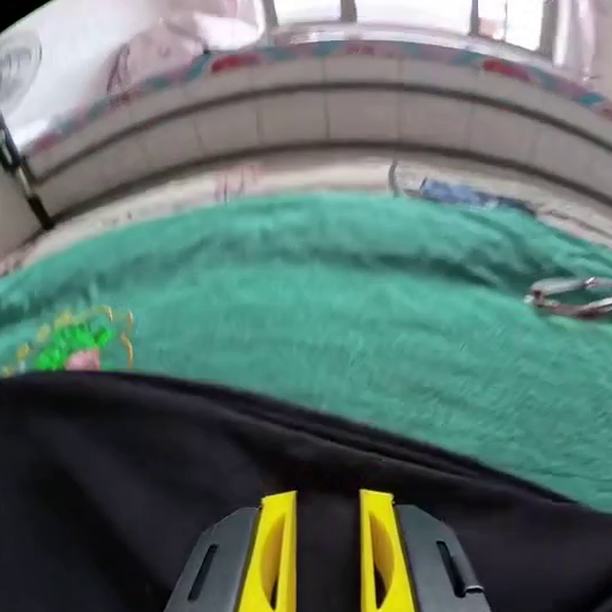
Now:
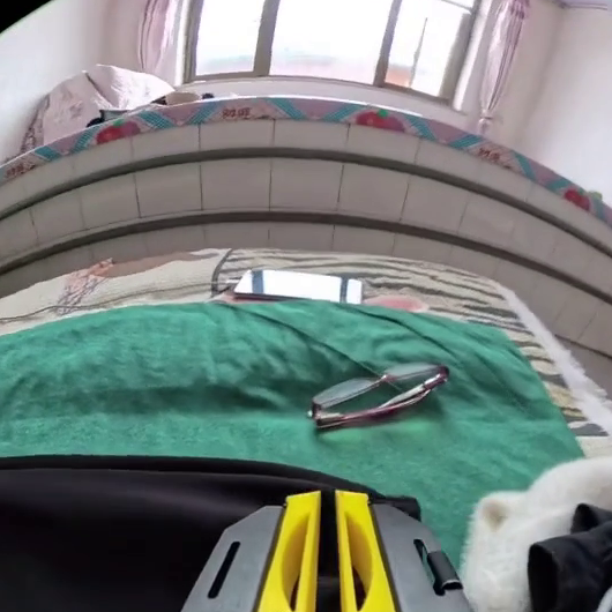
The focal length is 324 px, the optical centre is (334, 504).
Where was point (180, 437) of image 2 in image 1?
[414, 293]
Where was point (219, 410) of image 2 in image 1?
[446, 279]
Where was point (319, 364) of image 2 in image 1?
[528, 260]
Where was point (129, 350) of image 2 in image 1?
[337, 219]
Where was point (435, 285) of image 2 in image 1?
[593, 223]
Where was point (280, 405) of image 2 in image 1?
[501, 288]
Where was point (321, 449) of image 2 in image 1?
[547, 327]
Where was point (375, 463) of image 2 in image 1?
[593, 348]
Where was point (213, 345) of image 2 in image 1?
[426, 227]
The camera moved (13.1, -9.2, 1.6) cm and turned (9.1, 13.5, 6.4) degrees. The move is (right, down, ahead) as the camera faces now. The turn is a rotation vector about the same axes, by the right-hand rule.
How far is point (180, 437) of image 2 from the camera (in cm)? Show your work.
In image 1: (414, 293)
Lens distortion: too large to triangulate
Depth by eye ≈ 27.8 cm
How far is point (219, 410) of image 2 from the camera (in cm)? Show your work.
In image 1: (446, 279)
Lens distortion: too large to triangulate
Depth by eye ≈ 29.9 cm
